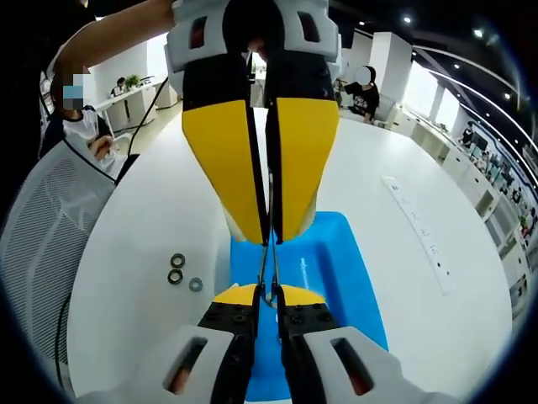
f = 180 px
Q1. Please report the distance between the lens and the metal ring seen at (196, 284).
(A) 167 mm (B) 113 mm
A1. (A)

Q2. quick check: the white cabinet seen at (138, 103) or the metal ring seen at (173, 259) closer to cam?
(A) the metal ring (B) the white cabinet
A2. (A)

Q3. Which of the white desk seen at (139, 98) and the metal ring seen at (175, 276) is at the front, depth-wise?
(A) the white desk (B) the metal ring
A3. (B)

